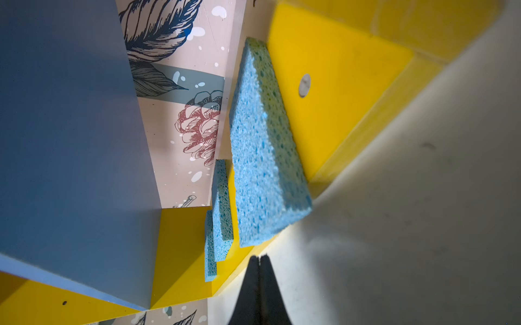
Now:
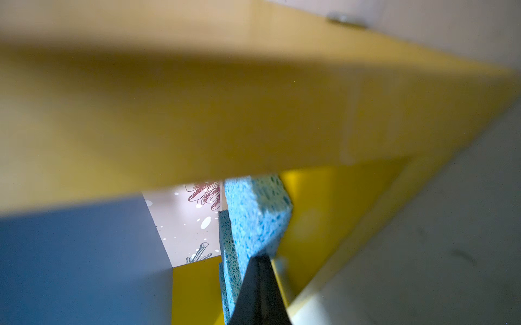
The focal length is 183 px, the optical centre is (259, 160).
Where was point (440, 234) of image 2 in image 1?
[417, 135]
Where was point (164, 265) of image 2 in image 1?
[155, 204]
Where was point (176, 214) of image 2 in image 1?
[170, 163]
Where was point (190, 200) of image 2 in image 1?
[184, 151]
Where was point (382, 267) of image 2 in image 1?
[365, 173]
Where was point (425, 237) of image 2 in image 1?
[406, 139]
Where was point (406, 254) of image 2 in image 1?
[387, 157]
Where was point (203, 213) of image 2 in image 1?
[196, 167]
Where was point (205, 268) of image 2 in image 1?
[192, 215]
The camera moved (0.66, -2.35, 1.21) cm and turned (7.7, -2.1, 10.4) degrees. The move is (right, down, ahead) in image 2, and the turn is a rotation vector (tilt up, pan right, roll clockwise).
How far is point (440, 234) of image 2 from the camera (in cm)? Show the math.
Match in image 1: (417, 135)
Lens distortion: small
Without the rotation = (417, 135) rotated by (-7.7, 2.1, -10.4) degrees = (421, 130)
Disparity in y = 130 − 234 = -104 px
Pixels from centre = 130 − 160 = -30 px
Depth = (focal length × move down − pixels from centre × move ahead) ÷ disparity = (183 × (-2.35) − (-30) × 1.21) ÷ (-104) = (-430.05 − (-36.3)) ÷ (-104) = -393.75 ÷ (-104) = 3.8 cm
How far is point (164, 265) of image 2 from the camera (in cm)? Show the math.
Match in image 1: (155, 204)
Lens distortion: small, but non-square pixels can throw off triangulation
Depth by eye ≈ 36.1 cm
